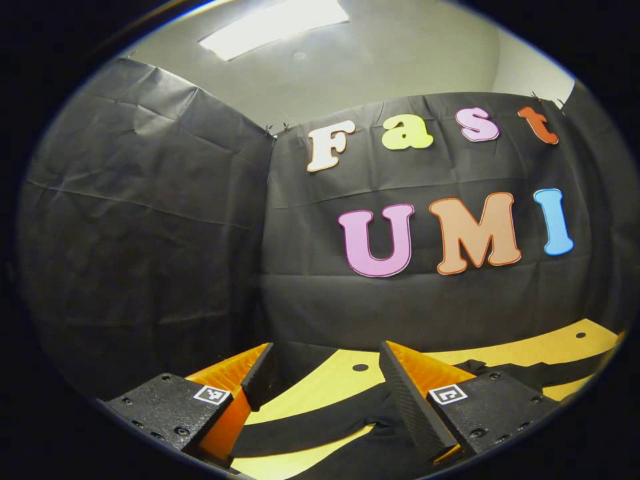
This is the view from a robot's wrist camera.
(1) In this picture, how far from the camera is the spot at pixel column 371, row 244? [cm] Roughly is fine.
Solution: ~78cm.
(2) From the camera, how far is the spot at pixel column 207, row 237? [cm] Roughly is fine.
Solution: ~70cm.
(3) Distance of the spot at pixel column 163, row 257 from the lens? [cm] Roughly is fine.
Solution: ~51cm.
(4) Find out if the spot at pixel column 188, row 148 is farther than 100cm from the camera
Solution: No.
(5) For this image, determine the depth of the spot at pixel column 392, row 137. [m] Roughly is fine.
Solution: ~0.83m.
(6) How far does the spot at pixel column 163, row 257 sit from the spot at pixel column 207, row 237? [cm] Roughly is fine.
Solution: ~21cm.
